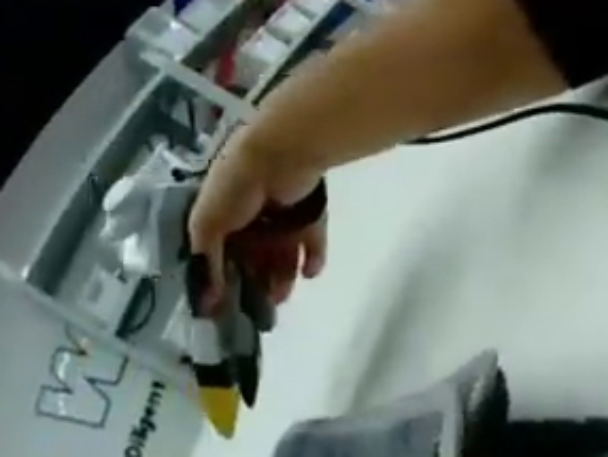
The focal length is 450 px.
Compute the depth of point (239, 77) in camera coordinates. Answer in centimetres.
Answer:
about 317.7 cm
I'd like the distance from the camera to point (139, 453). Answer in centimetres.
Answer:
about 240.4 cm
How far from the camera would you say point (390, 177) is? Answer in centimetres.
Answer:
about 56.0 cm
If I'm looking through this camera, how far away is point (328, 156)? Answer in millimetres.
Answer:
about 280 mm
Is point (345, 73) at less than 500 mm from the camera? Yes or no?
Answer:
yes
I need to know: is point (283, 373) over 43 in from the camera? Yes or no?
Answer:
no
